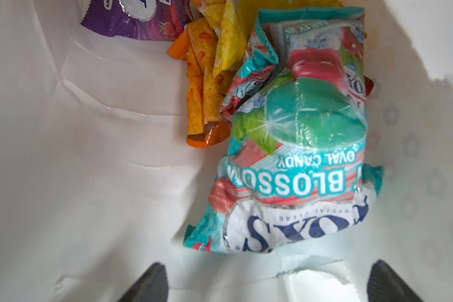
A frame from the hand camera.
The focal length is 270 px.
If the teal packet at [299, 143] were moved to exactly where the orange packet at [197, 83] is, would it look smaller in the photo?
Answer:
Yes.
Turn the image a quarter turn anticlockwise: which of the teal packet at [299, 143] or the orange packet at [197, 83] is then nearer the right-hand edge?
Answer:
The teal packet.
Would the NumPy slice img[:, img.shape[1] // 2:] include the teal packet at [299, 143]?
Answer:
Yes.
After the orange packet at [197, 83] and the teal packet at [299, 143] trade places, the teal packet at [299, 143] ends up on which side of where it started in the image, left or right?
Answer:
Left.
